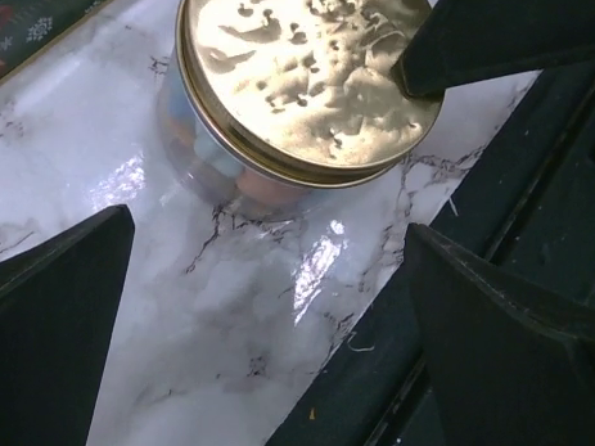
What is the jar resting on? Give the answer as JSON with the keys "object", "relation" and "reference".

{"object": "jar", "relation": "on", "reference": "white marble-patterned surface"}

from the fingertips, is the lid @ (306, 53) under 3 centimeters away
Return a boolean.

false

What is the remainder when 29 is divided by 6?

The remainder is 5

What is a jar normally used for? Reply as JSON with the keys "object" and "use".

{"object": "jar", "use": "storing and keeping small items or food"}

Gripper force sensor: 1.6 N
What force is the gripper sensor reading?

The gripper force sensor reads 1.6 N.

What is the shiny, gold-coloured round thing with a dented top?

A metal jar lid

